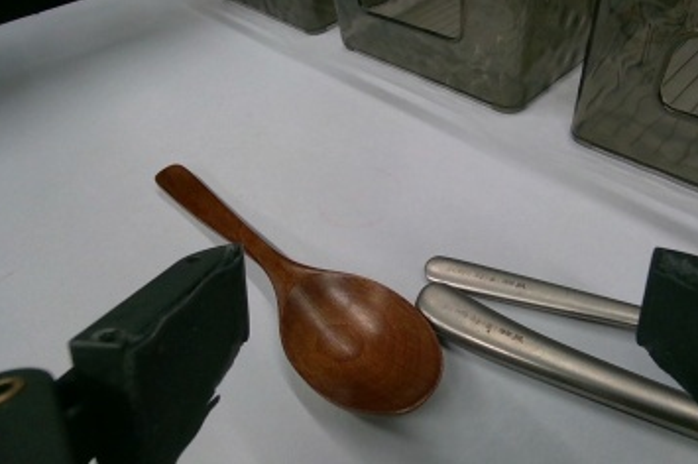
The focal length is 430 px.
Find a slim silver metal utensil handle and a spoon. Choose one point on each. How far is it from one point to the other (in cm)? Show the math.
Slim silver metal utensil handle: at (470, 323), depth ≈ 14.4 cm
Spoon: at (360, 343), depth ≈ 12.6 cm
Offset across the image ≈ 3.6 cm
Depth offset = 14.4 − 12.6 = 1.8 cm
Total distance = √(offset across the image² + depth offset²) = √(3.6² + 1.8²) = 4.0 cm
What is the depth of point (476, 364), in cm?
13.9
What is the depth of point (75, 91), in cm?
31.2
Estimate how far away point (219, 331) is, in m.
0.072
